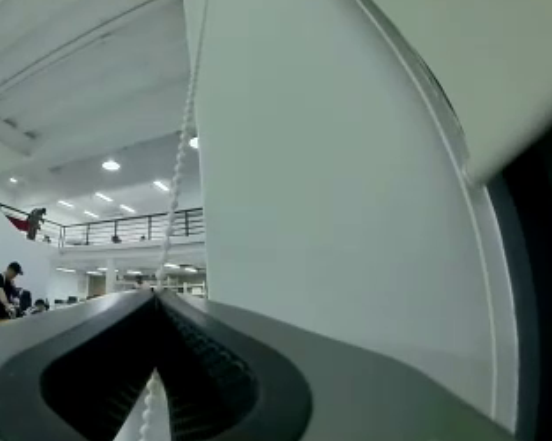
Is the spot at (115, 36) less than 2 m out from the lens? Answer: Yes
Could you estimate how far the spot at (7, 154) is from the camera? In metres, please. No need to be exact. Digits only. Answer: 1.5
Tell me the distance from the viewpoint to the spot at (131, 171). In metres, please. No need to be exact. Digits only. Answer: 3.3
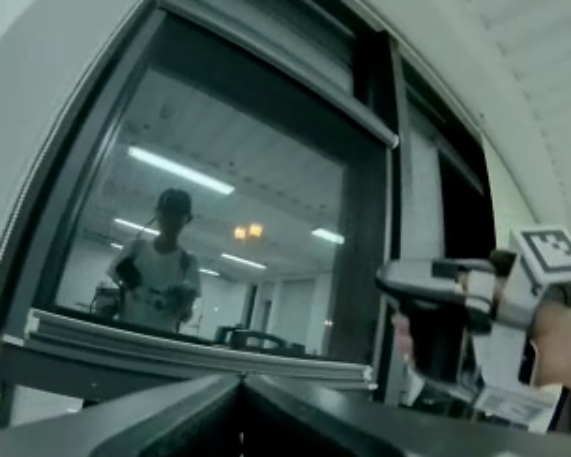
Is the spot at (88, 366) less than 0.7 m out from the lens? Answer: Yes
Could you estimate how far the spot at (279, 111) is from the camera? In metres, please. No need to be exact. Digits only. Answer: 0.7
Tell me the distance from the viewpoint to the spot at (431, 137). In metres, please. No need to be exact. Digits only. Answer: 1.4
